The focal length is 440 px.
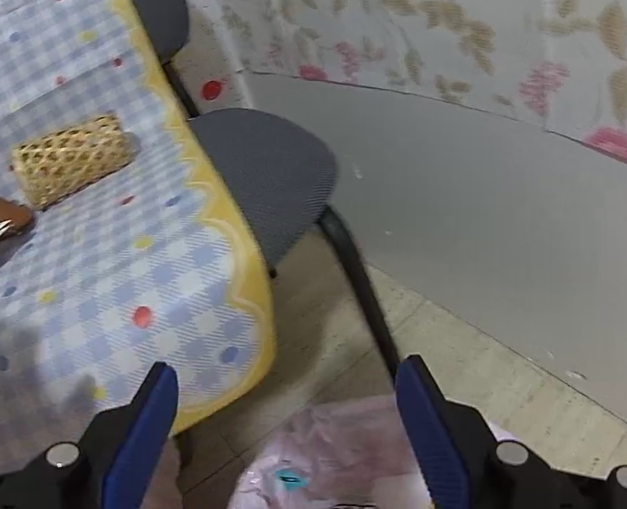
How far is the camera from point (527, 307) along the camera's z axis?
1.957 ft

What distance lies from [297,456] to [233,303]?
6.81 inches

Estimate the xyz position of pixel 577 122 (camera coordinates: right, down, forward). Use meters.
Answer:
(0.276, -0.137, 0.376)

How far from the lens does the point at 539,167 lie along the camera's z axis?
45.2 centimetres

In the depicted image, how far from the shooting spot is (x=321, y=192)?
0.328 metres

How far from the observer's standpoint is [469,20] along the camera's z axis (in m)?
0.407

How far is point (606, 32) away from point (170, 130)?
1.703ft

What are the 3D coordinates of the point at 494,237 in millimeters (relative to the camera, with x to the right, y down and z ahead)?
(257, -25, 579)

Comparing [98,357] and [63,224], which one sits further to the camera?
[63,224]

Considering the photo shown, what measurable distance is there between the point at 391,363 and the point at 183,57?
27.91 inches

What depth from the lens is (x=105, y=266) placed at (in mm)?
306

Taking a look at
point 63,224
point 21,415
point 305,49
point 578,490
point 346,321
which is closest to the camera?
point 578,490

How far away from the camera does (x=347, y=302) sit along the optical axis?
0.860m

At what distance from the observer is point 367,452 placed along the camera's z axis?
1.293ft

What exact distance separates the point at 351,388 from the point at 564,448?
0.374 metres

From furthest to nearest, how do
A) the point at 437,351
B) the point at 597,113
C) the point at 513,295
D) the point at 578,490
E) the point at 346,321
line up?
the point at 346,321 → the point at 437,351 → the point at 513,295 → the point at 597,113 → the point at 578,490

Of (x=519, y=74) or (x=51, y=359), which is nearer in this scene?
(x=51, y=359)

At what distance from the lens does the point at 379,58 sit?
555 millimetres

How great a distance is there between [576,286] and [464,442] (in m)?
0.519

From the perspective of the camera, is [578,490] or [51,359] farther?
[51,359]

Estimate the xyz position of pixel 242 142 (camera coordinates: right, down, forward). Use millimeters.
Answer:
(-68, -108, 405)

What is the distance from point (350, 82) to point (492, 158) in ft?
0.833

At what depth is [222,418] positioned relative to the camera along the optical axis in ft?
2.331
